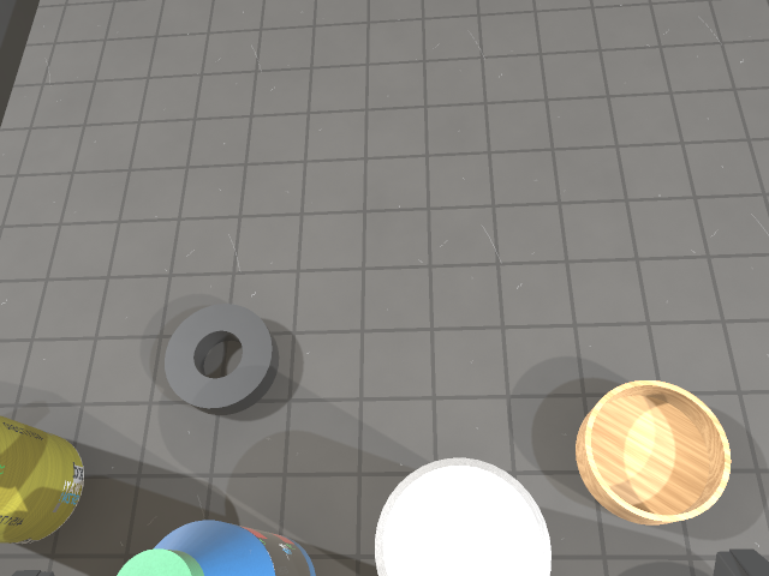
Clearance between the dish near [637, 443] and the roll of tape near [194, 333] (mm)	193
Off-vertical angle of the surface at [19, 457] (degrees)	0
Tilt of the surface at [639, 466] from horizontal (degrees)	0
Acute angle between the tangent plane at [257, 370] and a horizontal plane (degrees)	0
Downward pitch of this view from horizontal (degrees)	65
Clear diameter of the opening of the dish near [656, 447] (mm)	70
